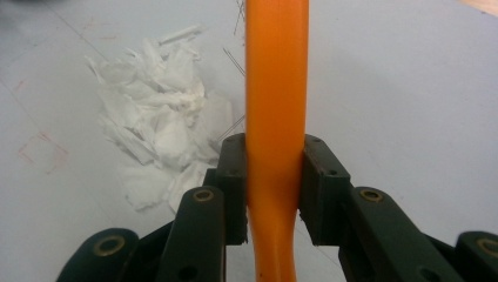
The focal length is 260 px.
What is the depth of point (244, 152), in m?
0.095
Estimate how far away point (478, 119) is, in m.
0.213
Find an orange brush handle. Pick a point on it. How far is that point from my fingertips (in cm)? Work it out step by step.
Where the fingertips would meet: pixel (268, 155), depth ≈ 11.2 cm
Orange brush handle: pixel (277, 17), depth ≈ 8.3 cm
Ahead = object depth - fingertip depth = 8.3 - 11.2 = -2.9 cm
Right of the fingertips ≈ 0.1 cm
Down from the fingertips ≈ -4.7 cm
Straight-line distance = sqrt(ahead^2 + right^2 + down^2) = sqrt((-2.9)^2 + 0.1^2 + (-4.7)^2) = 5.5 cm
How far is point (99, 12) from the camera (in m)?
0.306
